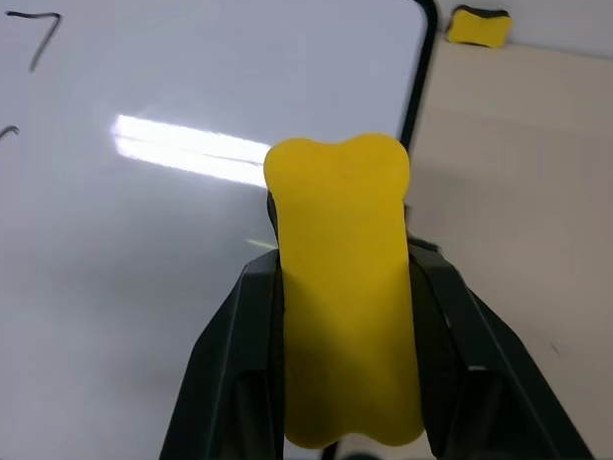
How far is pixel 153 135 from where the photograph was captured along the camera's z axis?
0.434ft

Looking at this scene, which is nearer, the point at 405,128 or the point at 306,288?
the point at 306,288

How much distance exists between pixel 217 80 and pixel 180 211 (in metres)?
0.05

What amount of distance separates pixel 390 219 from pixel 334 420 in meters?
0.04

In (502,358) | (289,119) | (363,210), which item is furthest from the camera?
(289,119)

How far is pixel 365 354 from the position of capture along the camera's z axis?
0.08m

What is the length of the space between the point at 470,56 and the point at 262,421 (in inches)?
5.29

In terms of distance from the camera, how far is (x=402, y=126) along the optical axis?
0.13 metres

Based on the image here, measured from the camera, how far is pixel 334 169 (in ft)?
0.30

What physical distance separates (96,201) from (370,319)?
4.00 inches

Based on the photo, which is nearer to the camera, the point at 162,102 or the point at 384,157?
the point at 384,157

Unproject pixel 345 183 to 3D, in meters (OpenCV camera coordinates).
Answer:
(0.009, -0.011, 0.091)

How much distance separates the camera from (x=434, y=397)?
7.1 cm

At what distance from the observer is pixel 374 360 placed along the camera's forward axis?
0.08 m

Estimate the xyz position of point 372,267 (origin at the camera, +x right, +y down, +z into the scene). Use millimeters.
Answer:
(14, 8, 86)

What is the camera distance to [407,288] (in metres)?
0.09

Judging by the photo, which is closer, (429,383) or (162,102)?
(429,383)

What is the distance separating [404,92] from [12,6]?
0.479ft

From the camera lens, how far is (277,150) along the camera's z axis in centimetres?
9.4

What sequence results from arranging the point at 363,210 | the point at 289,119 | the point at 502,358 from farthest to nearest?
the point at 289,119 → the point at 363,210 → the point at 502,358

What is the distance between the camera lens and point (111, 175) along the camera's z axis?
132mm

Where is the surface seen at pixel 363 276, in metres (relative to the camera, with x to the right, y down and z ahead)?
(0.012, 0.010, 0.085)
